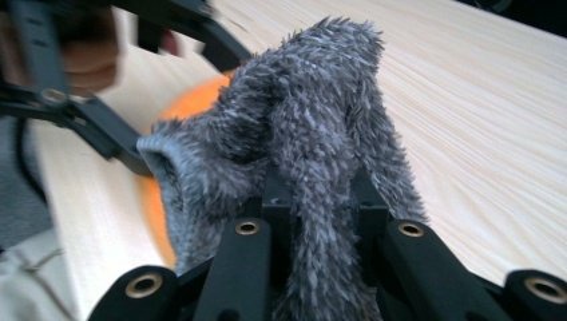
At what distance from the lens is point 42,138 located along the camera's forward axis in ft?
0.85

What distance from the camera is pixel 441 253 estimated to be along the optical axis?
0.200 ft

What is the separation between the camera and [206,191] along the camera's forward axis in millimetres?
90

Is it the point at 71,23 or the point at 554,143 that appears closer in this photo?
the point at 71,23

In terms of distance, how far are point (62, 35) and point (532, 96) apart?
1.337ft

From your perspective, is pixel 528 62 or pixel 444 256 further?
pixel 528 62

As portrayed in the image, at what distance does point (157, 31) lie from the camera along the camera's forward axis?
175mm

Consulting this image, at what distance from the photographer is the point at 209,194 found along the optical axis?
0.297 ft

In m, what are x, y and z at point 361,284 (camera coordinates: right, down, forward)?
(0.021, 0.032, 0.076)

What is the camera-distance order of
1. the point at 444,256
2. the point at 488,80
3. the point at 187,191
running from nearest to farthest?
1. the point at 444,256
2. the point at 187,191
3. the point at 488,80

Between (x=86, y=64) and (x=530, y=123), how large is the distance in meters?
0.37

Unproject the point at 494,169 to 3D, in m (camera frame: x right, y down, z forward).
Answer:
(0.173, 0.007, 0.237)

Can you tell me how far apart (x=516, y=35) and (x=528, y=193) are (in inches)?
11.52

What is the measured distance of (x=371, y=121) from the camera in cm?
9.6

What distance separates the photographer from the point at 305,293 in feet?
0.23

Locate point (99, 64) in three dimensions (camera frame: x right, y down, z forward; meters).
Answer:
(-0.112, -0.058, 0.176)

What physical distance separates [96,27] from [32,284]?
24.7 centimetres

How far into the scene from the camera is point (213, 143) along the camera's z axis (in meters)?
0.10

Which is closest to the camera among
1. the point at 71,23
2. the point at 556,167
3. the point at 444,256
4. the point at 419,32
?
the point at 444,256

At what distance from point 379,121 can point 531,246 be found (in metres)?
0.18

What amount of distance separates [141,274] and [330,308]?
1.74 inches

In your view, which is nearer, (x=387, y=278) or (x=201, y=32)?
(x=387, y=278)

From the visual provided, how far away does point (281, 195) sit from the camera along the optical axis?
0.256 feet
